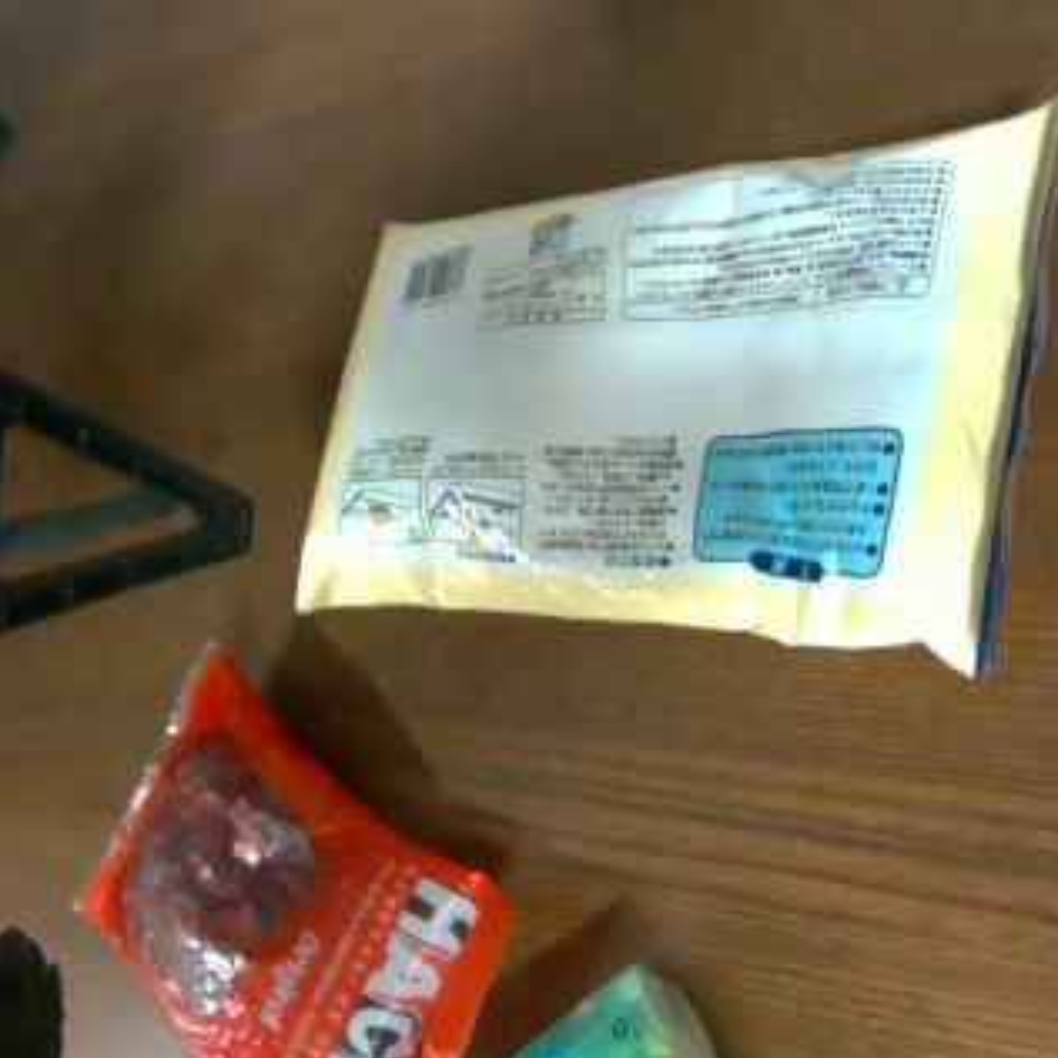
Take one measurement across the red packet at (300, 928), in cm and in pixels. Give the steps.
True span ~ 8.7 cm
Edges: (195, 1053), (385, 828)
Span in the image = sqrt((385 - 195)**2 + (1053 - 828)**2) = 294 px
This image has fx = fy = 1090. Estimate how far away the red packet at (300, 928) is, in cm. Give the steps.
Distance = focal length * true span / span in the image = 1090 * 8.7 / 294 = 32.3 cm
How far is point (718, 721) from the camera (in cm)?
29.0
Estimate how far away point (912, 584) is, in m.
0.235
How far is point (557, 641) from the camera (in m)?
0.320
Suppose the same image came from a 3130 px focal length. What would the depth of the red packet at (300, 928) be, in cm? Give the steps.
Distance = focal length * true span / span in the image = 3130 * 8.7 / 294 = 92.6 cm
